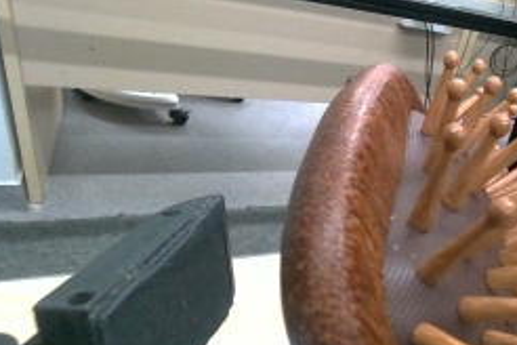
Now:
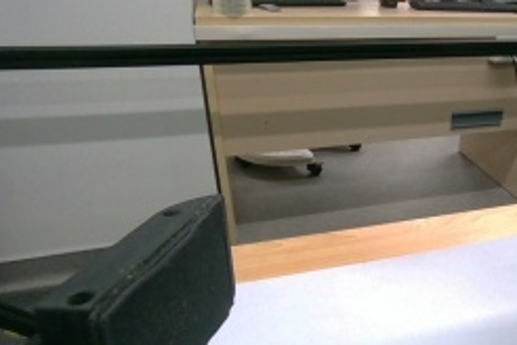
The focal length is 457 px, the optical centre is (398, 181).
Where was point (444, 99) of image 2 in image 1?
[339, 60]
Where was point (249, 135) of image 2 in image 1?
[65, 61]
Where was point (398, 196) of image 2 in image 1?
[275, 165]
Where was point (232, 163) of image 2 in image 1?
[66, 94]
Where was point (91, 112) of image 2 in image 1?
out of view
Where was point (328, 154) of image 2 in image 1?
[202, 102]
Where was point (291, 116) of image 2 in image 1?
[131, 46]
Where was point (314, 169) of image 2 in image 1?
[178, 117]
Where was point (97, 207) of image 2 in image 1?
out of view
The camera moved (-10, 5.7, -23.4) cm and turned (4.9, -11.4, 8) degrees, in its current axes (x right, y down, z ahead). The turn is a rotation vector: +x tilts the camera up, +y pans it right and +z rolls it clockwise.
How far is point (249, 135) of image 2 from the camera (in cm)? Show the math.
Same point in image 1: (65, 61)
Lens distortion: small
Corrected for the turn = (65, 61) rotated by (-4.9, 11.4, -8) degrees = (182, 148)
Disparity in x = 182 - 249 = -67 px
Pixels from centre = 182 - 398 = -216 px
Depth = (focal length * move right - pixels from centre * move ahead) / disparity = (457 * (-10) - (-216) * (-23.4)) / (-67) = (-4570 - 5054.4) / (-67) = -9624.4 / (-67) = 143.6 cm
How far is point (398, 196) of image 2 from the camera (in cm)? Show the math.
Same point in image 1: (275, 165)
Lens distortion: small
Corrected for the turn = (275, 165) rotated by (-4.9, 11.4, -8) degrees = (370, 215)
Disparity in x = 370 - 398 = -28 px
Pixels from centre = 370 - 398 = -28 px
Depth = (focal length * move right - pixels from centre * move ahead) / disparity = (457 * (-10) - (-28) * (-23.4)) / (-28) = (-4570 - 655.2) / (-28) = -5225.2 / (-28) = 186.6 cm
